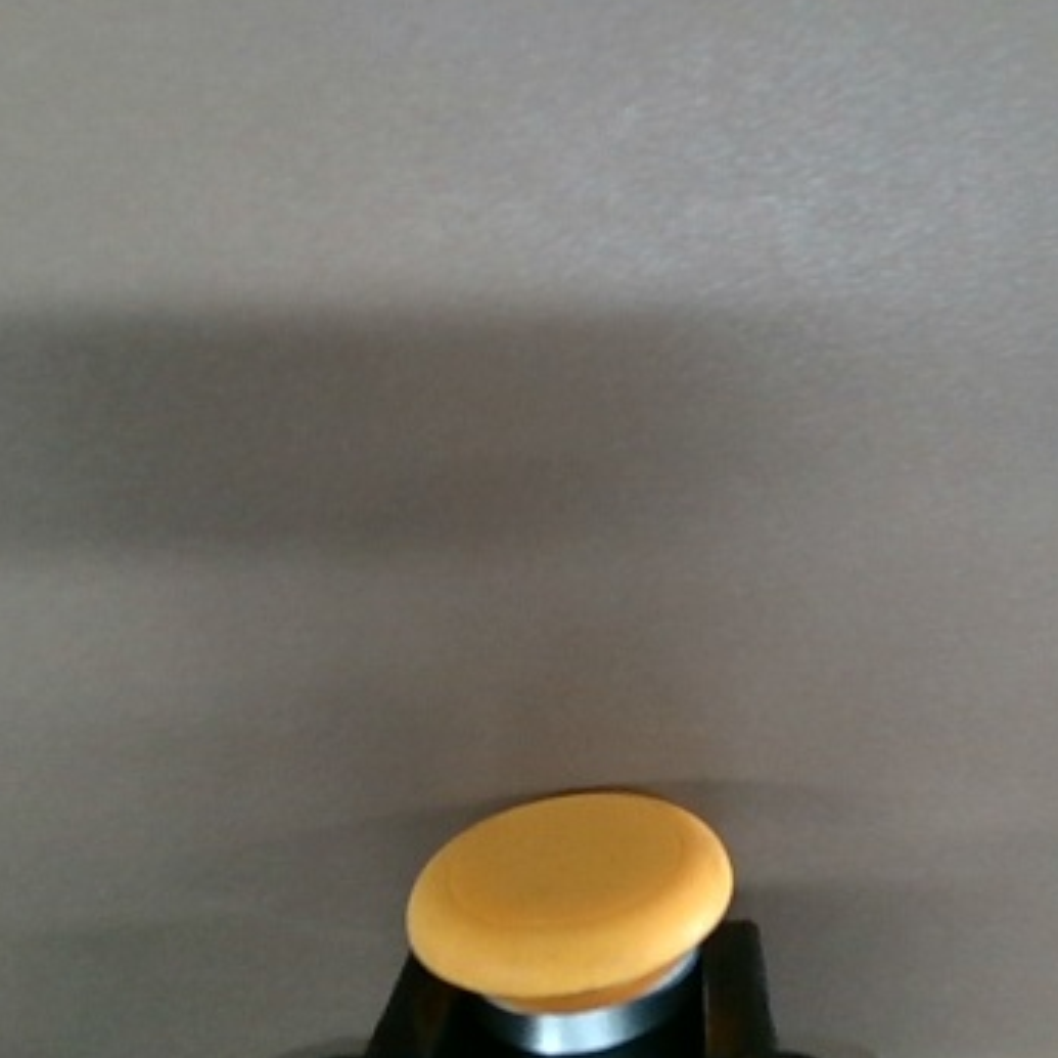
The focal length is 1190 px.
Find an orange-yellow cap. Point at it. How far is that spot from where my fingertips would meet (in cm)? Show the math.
Where the fingertips would meet: pixel (588, 986), depth ≈ 16.4 cm
Orange-yellow cap: pixel (559, 903), depth ≈ 13.6 cm
Ahead = object depth − fingertip depth = 13.6 − 16.4 = -2.8 cm
Right of the fingertips ≈ -0.1 cm
Down from the fingertips ≈ -2.0 cm
Distance = √(ahead² + right² + down²) = √((-2.8)² + (-0.1)² + (-2.0)²) = 3.4 cm
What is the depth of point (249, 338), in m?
0.140
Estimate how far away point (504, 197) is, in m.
0.139
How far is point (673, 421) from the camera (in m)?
0.146
